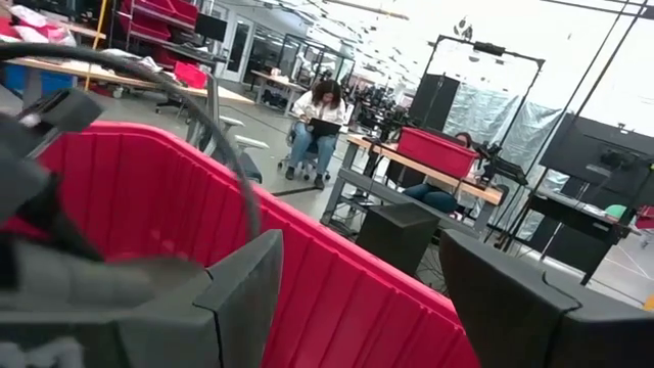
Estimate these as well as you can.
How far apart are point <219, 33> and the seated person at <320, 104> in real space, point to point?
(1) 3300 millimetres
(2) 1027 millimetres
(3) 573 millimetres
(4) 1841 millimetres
(4)
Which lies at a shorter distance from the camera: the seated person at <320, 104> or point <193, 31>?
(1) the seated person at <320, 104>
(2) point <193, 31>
(1)
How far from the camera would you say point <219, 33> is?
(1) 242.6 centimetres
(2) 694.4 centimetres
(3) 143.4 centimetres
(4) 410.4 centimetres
(4)
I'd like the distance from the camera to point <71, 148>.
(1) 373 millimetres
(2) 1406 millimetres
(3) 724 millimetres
(1)
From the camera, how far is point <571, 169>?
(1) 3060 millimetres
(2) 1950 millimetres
(2)
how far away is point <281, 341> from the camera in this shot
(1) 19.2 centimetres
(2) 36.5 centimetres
(2)
